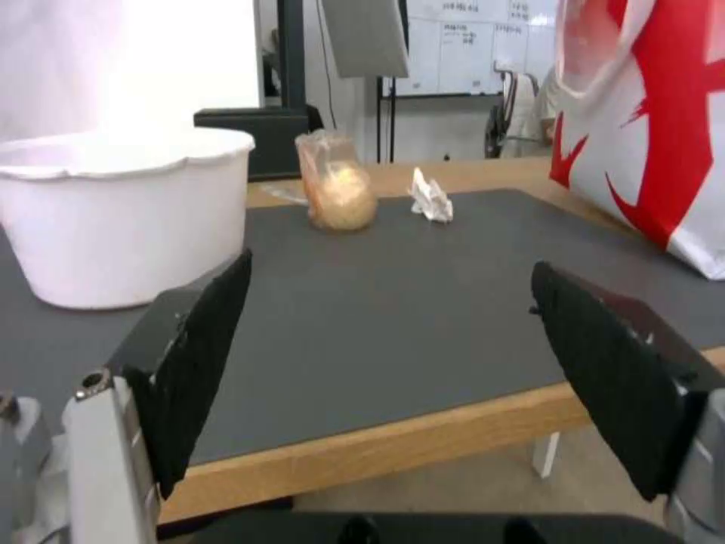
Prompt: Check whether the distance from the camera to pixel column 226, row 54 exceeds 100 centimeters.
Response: no

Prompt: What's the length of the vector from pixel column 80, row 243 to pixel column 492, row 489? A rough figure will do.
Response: 122 centimeters

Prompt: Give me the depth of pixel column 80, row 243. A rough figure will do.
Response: 27 centimeters

